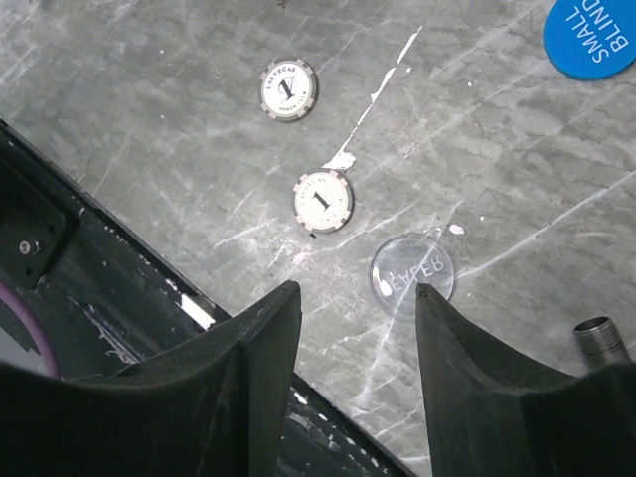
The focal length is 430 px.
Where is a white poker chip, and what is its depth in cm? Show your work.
Position in the image: (289, 79)
Edge pixels: (288, 59), (288, 121)
Size in the image = 121 − 59 = 62 px
True size ≈ 3.9 cm
Distance from the camera = focal length × true size / size in the image = 430 × 3.9 / 62 = 27.0 cm
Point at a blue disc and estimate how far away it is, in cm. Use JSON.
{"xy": [597, 30], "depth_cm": 22.0}
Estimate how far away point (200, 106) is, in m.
0.29
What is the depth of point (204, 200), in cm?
29.1
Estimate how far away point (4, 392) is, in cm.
3.4
